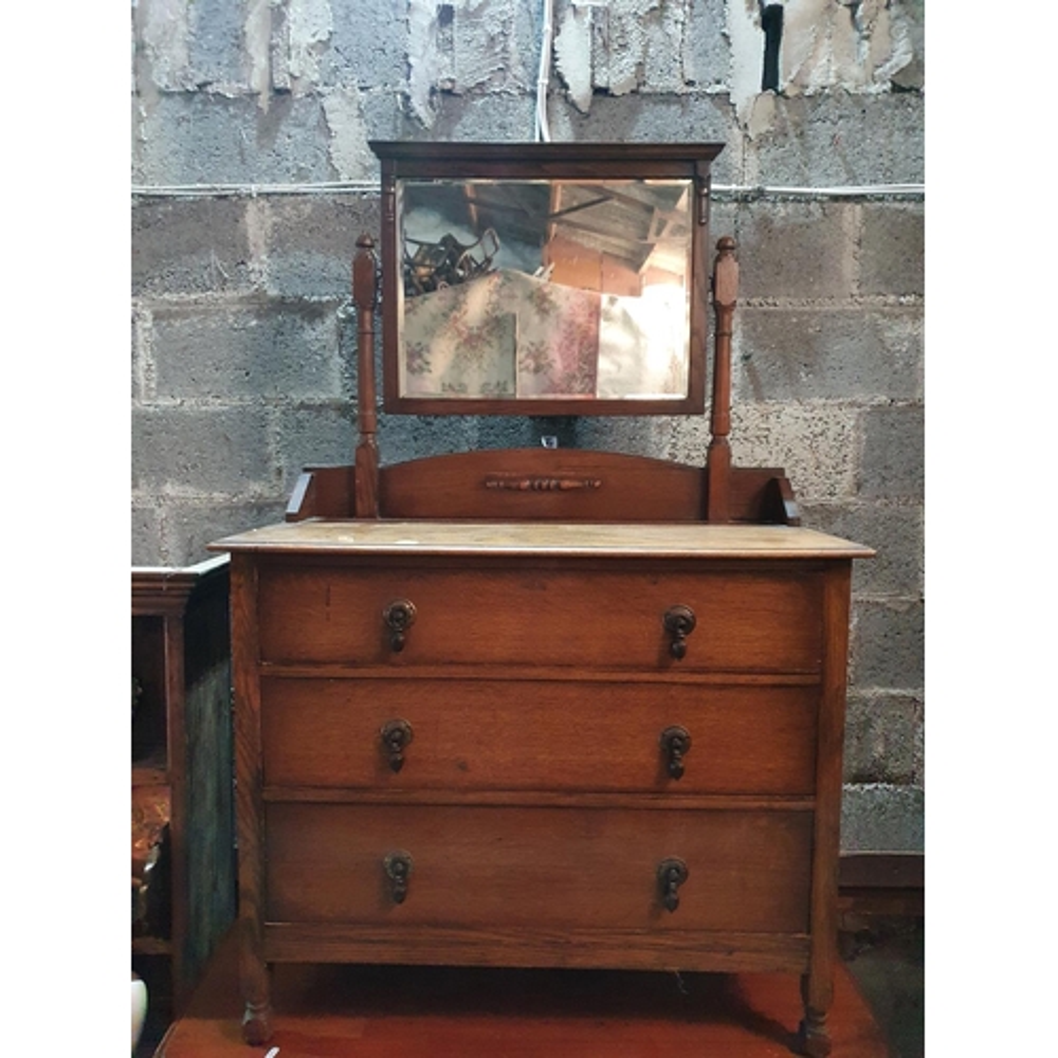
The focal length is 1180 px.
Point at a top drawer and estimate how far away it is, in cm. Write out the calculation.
Pixel: (542, 616)
Edges: (259, 612), (817, 621)
Span in pixels = sqrt((817 - 259)^2 + (621 - 612)^2) = 558 px
Real span ≈ 77.7 cm
Distance = focal length * real span / span in pixels = 1180 * 77.7 / 558 = 164.3 cm
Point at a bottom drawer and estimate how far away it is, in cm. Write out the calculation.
Pixel: (540, 866)
Edges: (269, 862), (807, 870)
Span in pixels = sqrt((807 - 269)^2 + (870 - 862)^2) = 538 px
Real span ≈ 75.9 cm
Distance = focal length * real span / span in pixels = 1180 * 75.9 / 538 = 166.5 cm
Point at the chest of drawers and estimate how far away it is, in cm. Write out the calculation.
Pixel: (540, 750)
Edges: (242, 743), (838, 756)
Span in pixels = sqrt((838 - 242)^2 + (756 - 743)^2) = 596 px
Real span ≈ 83.6 cm
Distance = focal length * real span / span in pixels = 1180 * 83.6 / 596 = 165.5 cm
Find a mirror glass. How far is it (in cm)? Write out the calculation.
Pixel: (544, 288)
Edges: (398, 288), (688, 288)
Span in pixels = 688 - 398 = 290 px
Real span ≈ 49.6 cm
Distance = focal length * real span / span in pixels = 1180 * 49.6 / 290 = 201.8 cm
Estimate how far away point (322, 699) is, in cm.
165.8
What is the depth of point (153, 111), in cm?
220.2
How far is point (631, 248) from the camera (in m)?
2.001
